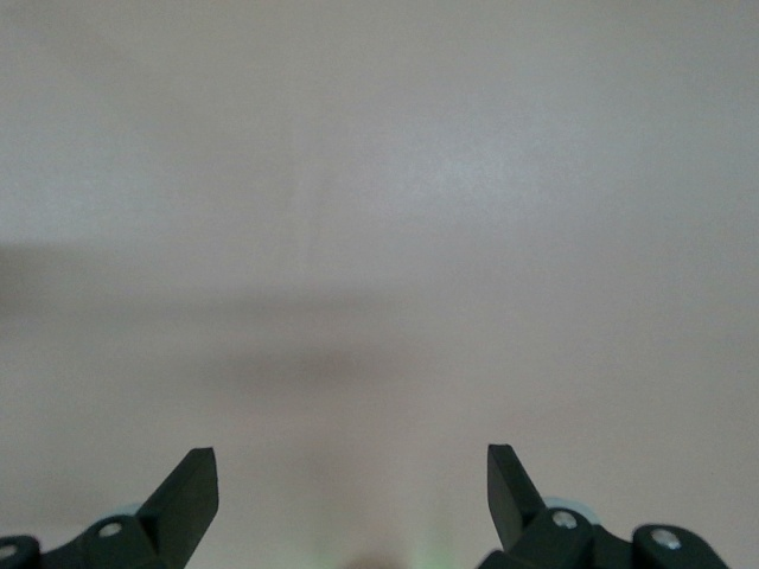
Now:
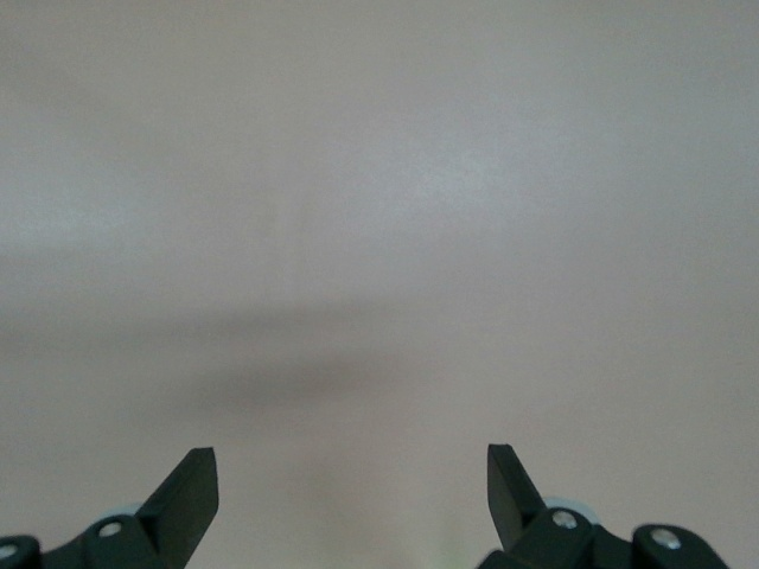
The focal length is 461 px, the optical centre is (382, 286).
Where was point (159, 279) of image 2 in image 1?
[175, 243]
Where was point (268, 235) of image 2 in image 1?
[286, 208]
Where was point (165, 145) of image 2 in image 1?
[191, 111]
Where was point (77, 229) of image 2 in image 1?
[99, 188]
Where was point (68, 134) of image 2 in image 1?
[96, 93]
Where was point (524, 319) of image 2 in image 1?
[532, 311]
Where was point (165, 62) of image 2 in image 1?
[197, 28]
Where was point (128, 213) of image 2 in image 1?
[150, 176]
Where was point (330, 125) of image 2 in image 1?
[355, 103]
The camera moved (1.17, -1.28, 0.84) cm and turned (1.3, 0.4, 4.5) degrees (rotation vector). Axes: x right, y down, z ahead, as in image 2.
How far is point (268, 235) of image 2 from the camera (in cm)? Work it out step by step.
Match in image 1: (286, 208)
Lens distortion: small
Corrected for the turn = (286, 208) rotated by (-1.3, -0.4, -4.5) degrees = (278, 226)
Parallax in x = 278 - 268 = 10 px
Pixels from centre = 278 - 382 = -104 px
Depth = (focal length * move right - pixels from centre * move ahead) / parallax = (461 * 1.17 - (-104) * 0.84) / 10 = (539.37 - (-87.36)) / 10 = 626.73 / 10 = 62.7 cm
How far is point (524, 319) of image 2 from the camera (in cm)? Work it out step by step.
Match in image 1: (532, 311)
Lens distortion: small
Corrected for the turn = (532, 311) rotated by (-1.3, -0.4, -4.5) degrees = (531, 310)
Parallax in y = 310 - 319 = -9 px, too small to triangulate
Depth: about 64.2 cm
